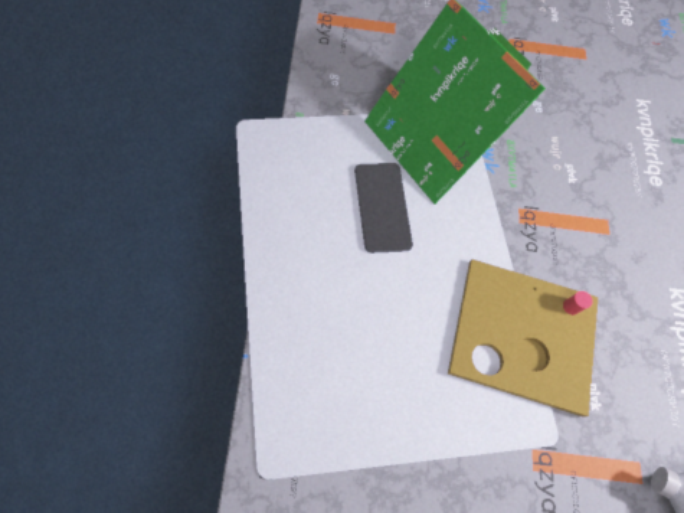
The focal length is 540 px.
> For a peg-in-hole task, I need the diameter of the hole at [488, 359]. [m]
0.040
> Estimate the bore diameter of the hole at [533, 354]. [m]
0.043
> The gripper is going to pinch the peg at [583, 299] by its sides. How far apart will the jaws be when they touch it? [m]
0.023
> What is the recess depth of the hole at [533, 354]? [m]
0.011
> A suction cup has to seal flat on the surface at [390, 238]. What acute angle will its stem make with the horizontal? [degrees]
90
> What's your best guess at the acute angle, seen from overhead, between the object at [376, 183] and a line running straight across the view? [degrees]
84
